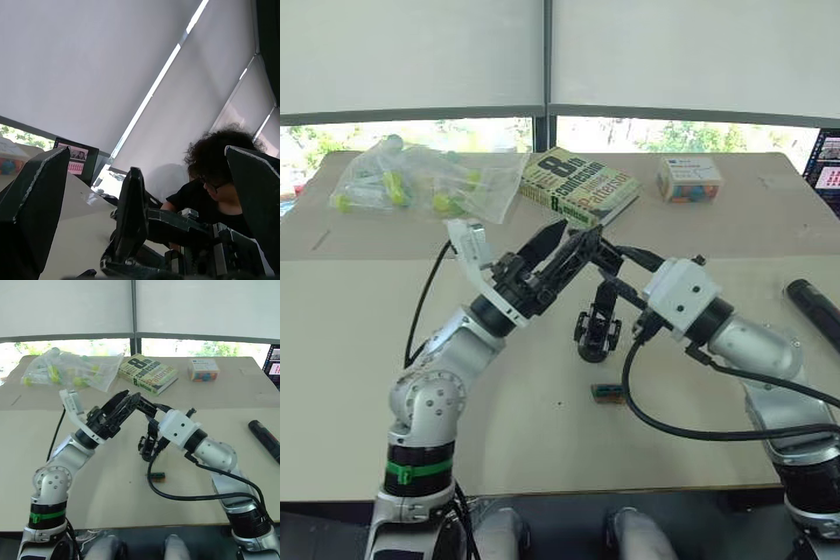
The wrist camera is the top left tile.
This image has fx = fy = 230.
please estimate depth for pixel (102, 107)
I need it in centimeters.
119.4 cm

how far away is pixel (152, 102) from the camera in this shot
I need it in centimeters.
143.4 cm

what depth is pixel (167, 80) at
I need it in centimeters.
145.0 cm

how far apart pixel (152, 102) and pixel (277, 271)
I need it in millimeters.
1389 mm

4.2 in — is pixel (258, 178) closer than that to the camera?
yes

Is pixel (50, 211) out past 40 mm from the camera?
yes

